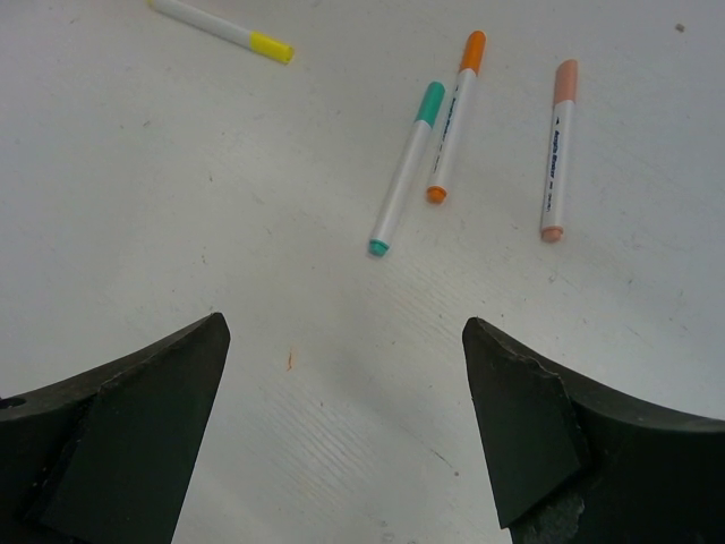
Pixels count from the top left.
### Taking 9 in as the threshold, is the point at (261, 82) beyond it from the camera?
Yes.

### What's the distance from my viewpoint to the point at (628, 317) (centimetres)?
26.9 cm.

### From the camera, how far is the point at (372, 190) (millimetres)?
295 mm.

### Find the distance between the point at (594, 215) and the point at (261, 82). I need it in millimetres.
245 mm.

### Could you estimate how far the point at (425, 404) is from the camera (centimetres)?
27.0 cm.

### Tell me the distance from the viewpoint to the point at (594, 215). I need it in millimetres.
281 mm.

